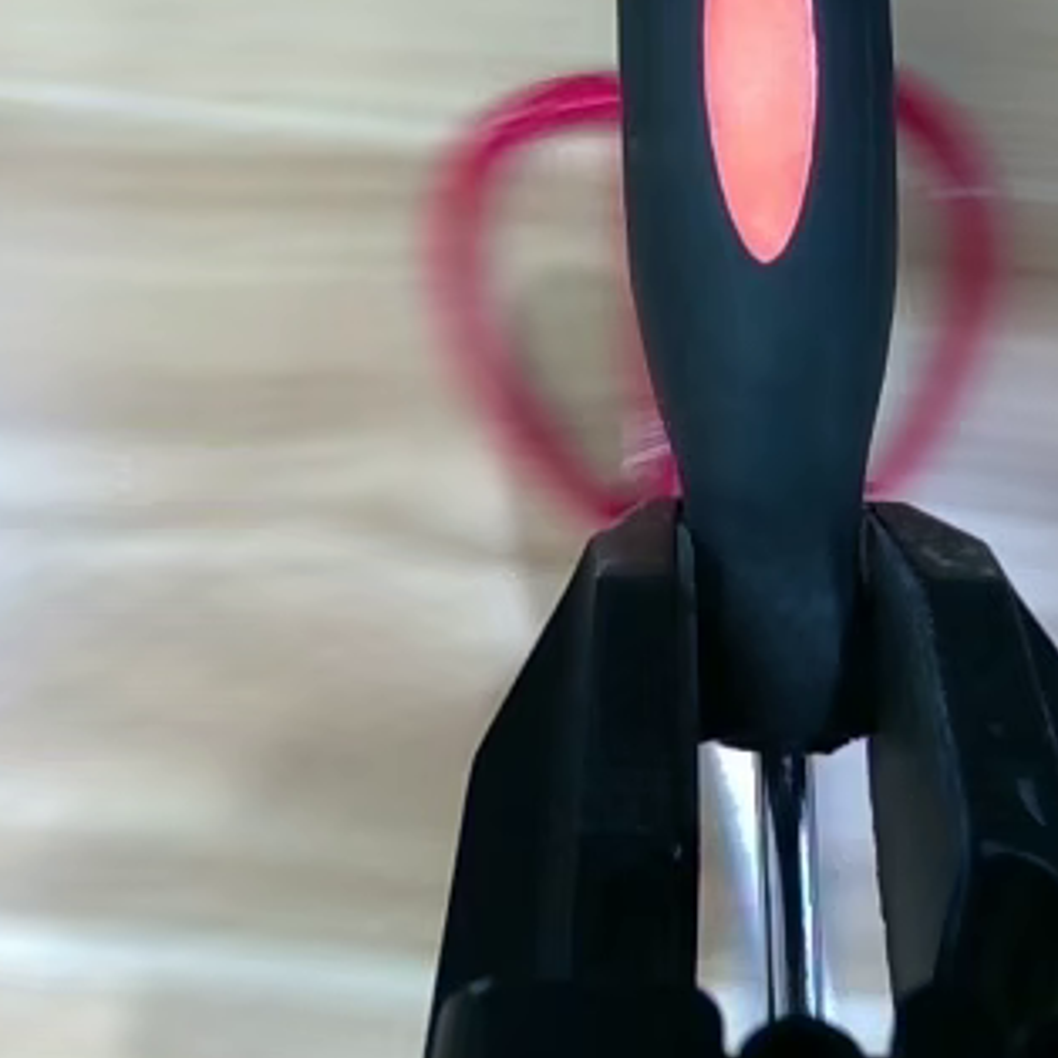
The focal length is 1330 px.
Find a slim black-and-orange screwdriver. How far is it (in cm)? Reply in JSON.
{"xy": [759, 173], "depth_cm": 10.9}
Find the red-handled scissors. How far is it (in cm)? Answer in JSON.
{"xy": [459, 315], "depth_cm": 23.1}
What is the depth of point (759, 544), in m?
0.11
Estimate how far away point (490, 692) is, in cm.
21.8
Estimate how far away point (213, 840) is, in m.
0.21
